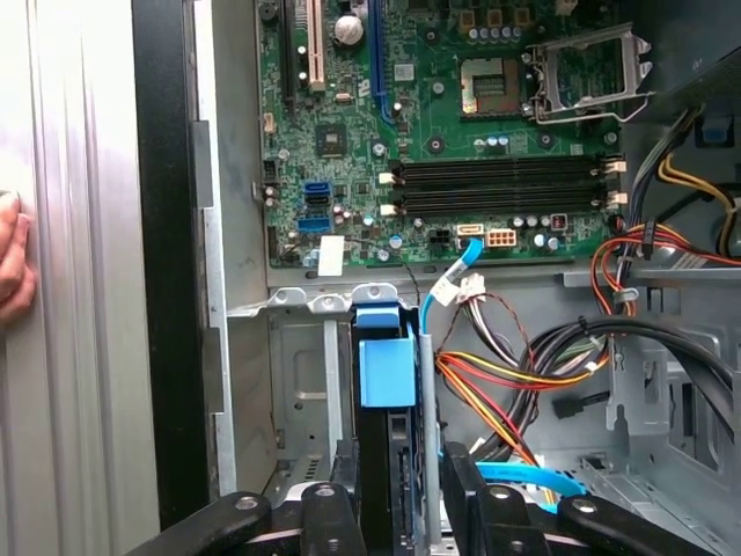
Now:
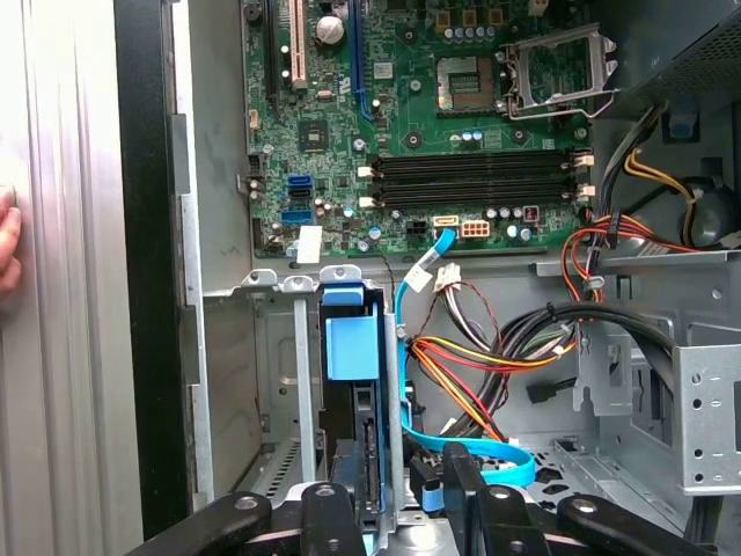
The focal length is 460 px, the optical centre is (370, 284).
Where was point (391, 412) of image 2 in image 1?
[427, 440]
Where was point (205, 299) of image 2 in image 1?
[229, 320]
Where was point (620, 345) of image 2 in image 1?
[655, 361]
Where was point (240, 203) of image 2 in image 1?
[255, 211]
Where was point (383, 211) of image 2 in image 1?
[404, 219]
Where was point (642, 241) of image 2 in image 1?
[673, 250]
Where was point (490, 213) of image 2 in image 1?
[517, 222]
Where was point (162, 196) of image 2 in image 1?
[183, 209]
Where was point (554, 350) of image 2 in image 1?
[586, 366]
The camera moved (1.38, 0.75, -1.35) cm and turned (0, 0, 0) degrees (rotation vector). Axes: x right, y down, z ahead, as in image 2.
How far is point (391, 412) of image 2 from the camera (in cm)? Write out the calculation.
Same point in image 1: (427, 440)
Lens distortion: small
Without the rotation = (427, 440) rotated by (0, 0, 0) degrees = (427, 440)
Disparity in x = 427 − 391 = 36 px
Pixels from centre = 427 − 370 = 57 px
Depth = (focal length × move right − pixels from centre × move ahead) / disparity = (460 × 1.38 − 57 × (-1.35)) / 36 = (634.8 − (-76.95)) / 36 = 711.75 / 36 = 19.8 cm
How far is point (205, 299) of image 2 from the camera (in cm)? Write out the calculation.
Same point in image 1: (229, 320)
Lens distortion: small
Without the rotation = (229, 320) rotated by (0, 0, 0) degrees = (229, 320)
Disparity in x = 229 − 205 = 24 px
Pixels from centre = 229 − 370 = -141 px
Depth = (focal length × move right − pixels from centre × move ahead) / disparity = (460 × 1.38 − (-141) × (-1.35)) / 24 = (634.8 − 190.35) / 24 = 444.45 / 24 = 18.5 cm
